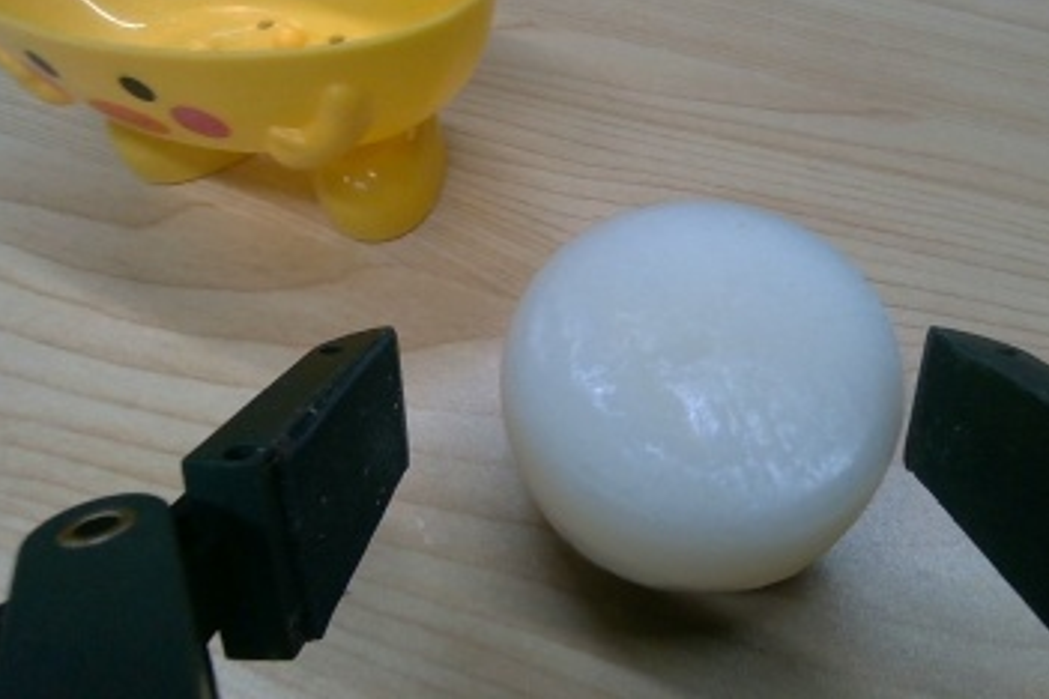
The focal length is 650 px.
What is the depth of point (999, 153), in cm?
17.2
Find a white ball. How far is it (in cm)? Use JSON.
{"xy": [703, 374], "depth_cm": 9.5}
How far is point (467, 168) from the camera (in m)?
0.17
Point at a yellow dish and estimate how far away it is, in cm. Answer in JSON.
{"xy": [306, 73], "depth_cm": 11.0}
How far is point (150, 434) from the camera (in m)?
0.13
